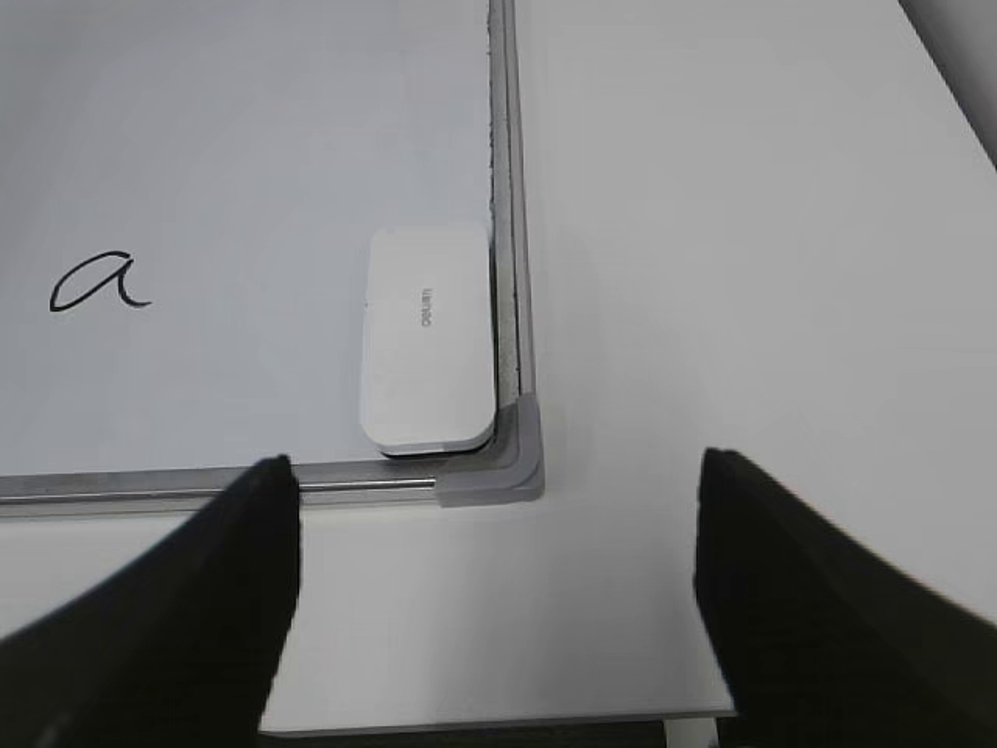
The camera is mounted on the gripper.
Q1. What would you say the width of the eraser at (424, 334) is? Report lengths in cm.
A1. About 6.1 cm

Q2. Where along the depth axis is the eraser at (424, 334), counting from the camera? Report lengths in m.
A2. About 0.358 m

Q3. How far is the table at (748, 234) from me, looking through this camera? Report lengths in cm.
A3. About 42.4 cm

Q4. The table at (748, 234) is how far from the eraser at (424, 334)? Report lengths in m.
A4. About 0.193 m

